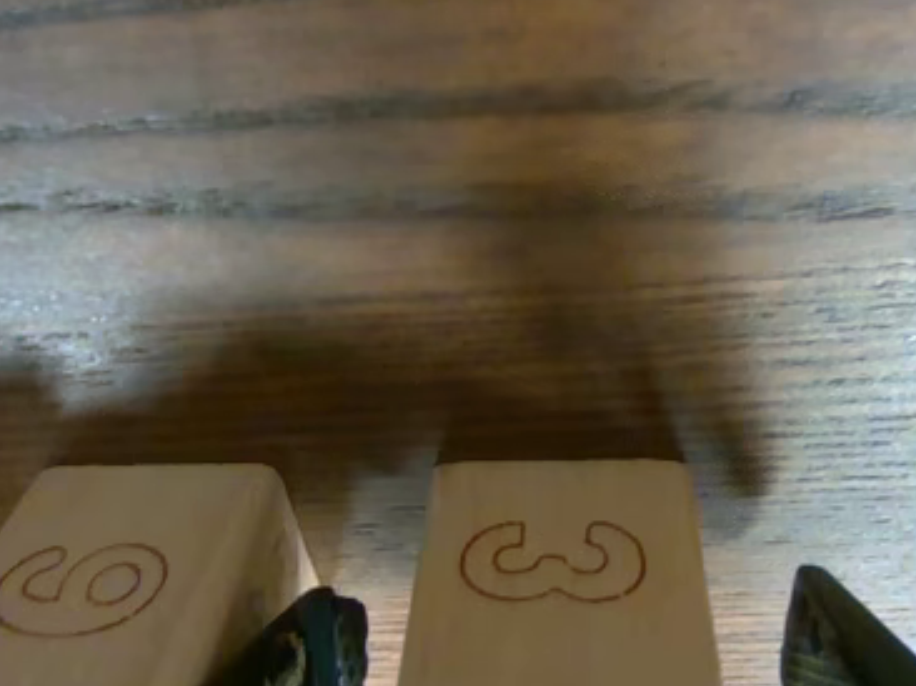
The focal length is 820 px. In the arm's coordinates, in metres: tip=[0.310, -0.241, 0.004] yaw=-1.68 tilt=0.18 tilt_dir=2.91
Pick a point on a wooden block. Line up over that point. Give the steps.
Wooden block: at (561, 667)
Going straight down, the gripper lands at: (539, 547)
Offset right in the image ≈ 0.002 m
Offset up in the image ≈ 0.015 m, after correcting for the viewing angle (in raw pixels, the point is below the landing spot)
Image right, in the arm's axes = (cos(yaw), sin(yaw)) = (cos(-1.68), sin(-1.68)) = (-0.109, -0.994)
Image up, in the arm's axes = (-sin(yaw), cos(yaw)) = (0.994, -0.109)
Move = offset right * image right + offset up * image up = 0.002 * (-0.109, -0.994) + 0.015 * (0.994, -0.109) = (0.015, -0.004) m
Goal = tip + move = (0.310, -0.241) + (0.015, -0.004) = (0.325, -0.245) m
Length of the move = sqrt(0.015^2 + (-0.004)^2) = 0.016 m
Lined up before moving (within 0.02 m)? 0.016 < 0.02, so yes
